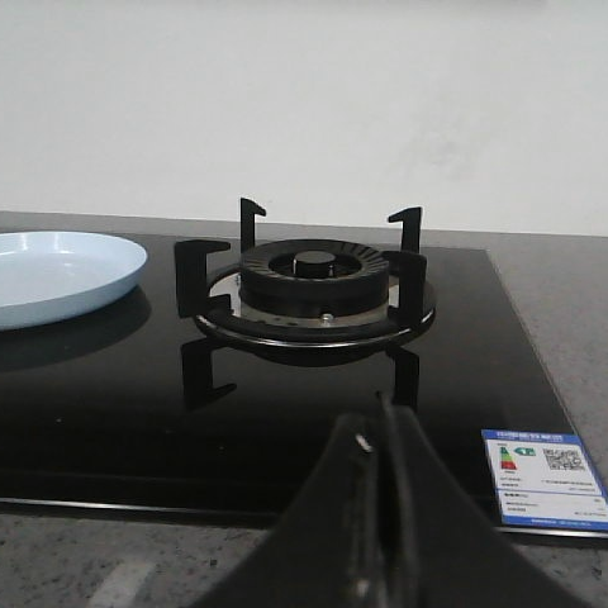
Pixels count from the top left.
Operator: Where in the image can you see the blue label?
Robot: 547,481
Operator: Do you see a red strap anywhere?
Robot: no
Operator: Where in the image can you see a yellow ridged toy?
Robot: no yellow ridged toy visible
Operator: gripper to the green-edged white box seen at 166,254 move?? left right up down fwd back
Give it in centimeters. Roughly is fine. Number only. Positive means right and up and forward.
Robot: not in frame
